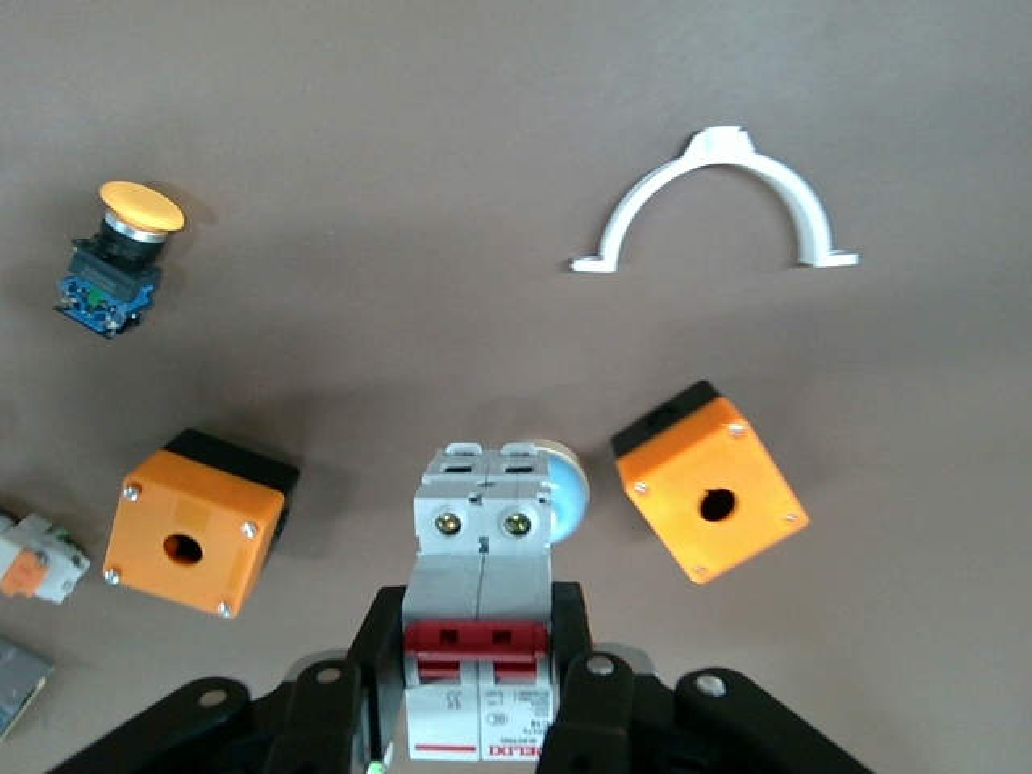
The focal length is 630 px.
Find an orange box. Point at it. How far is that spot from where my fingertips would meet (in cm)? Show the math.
Where the fingertips would meet: pixel (478, 616), depth ~ 16.4 cm
Orange box: pixel (710, 481), depth ~ 33.1 cm
Forward = object depth - fingertip depth = 33.1 - 16.4 = 16.7 cm
Right of the fingertips ~ 11.2 cm
Down from the fingertips ~ -1.1 cm
Straight-line distance = sqrt(forward**2 + right**2 + down**2) = sqrt(16.7**2 + 11.2**2 + (-1.1)**2) = 20.1 cm
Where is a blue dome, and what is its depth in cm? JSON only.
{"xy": [568, 481], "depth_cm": 37.0}
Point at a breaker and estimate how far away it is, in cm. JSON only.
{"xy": [486, 637], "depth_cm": 13.8}
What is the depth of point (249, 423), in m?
0.388
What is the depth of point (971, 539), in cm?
41.9
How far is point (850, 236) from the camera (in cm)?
34.8
